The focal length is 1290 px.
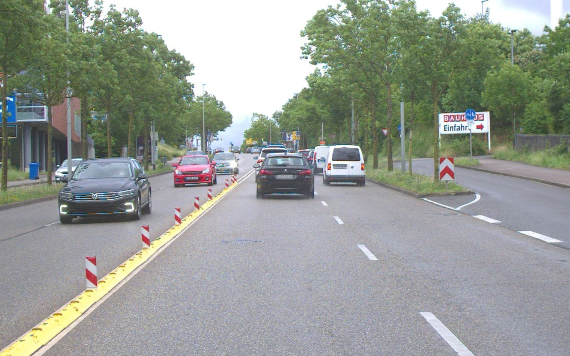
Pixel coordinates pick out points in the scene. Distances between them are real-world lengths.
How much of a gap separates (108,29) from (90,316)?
178 feet

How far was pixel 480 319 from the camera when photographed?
12.2m

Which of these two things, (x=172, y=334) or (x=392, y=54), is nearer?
(x=172, y=334)

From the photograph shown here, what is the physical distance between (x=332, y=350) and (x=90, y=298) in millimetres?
4318

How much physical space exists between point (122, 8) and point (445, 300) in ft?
171

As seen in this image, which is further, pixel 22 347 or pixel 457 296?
pixel 457 296

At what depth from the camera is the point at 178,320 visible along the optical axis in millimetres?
11936

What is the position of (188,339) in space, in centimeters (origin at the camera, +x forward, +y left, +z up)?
(1063, 79, -132)

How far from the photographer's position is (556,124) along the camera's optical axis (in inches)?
3091

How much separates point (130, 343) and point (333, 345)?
5.39 ft

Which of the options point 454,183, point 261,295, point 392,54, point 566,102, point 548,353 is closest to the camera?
point 548,353

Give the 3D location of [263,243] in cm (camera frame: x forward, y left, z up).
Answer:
(2150, 36, -109)

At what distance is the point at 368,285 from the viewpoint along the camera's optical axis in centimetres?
1483

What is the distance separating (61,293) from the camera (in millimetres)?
14131

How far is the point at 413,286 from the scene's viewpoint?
49.1 ft

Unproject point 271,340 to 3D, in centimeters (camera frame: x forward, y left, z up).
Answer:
(1064, 11, -133)

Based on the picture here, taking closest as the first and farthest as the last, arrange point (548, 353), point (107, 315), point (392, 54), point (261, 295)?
point (548, 353)
point (107, 315)
point (261, 295)
point (392, 54)

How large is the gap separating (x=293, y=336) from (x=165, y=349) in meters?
1.29

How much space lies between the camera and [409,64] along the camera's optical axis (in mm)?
52913

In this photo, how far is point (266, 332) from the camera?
11.1 meters

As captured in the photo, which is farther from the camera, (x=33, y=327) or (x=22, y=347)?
(x=33, y=327)

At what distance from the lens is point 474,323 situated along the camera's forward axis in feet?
38.3

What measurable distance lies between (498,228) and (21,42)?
24440mm
